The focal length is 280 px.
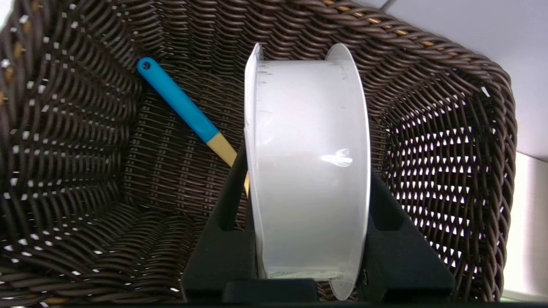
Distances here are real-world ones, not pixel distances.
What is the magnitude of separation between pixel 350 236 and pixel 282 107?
0.043 metres

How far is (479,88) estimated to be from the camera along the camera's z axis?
0.204 metres

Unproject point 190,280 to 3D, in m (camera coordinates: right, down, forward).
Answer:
(-0.019, 0.031, 0.065)

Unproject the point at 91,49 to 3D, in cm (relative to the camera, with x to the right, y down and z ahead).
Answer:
(-11.2, -6.4, 17.1)

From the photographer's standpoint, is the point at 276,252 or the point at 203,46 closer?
the point at 276,252

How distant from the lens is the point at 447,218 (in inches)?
8.21

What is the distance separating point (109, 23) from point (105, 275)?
15.4 centimetres

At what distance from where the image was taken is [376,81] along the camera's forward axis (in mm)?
232

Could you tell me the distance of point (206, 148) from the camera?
0.241 m

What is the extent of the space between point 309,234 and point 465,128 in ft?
0.648

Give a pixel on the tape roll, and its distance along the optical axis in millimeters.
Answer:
(306, 171), 78 millimeters

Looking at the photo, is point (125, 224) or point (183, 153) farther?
point (183, 153)

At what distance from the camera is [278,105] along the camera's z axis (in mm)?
84

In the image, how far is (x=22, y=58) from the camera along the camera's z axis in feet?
0.433

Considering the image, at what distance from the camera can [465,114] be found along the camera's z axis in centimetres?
21.5

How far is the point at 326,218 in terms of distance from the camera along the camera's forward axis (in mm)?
79

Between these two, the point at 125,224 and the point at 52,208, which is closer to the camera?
the point at 52,208

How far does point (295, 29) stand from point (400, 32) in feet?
0.232
